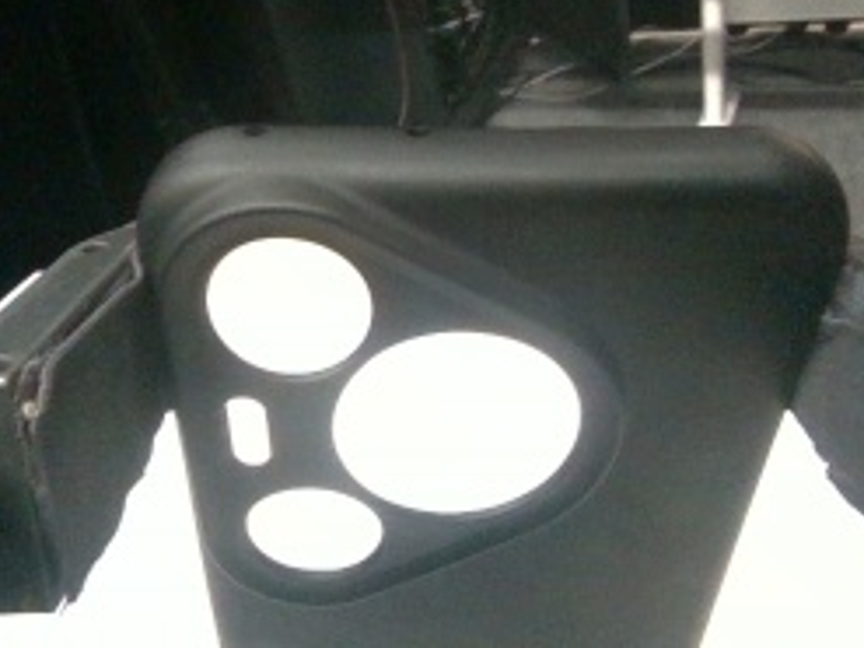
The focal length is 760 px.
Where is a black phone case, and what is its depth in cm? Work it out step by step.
Location: (480, 401)
Opposite edges: (169, 388), (792, 388)
Apparent span = 792 − 169 = 623 px
True span ≈ 7.2 cm
Distance from the camera = focal length × true span / apparent span = 760 × 7.2 / 623 = 8.8 cm
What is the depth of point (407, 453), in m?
0.09
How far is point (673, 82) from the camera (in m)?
1.92
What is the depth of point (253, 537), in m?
0.10
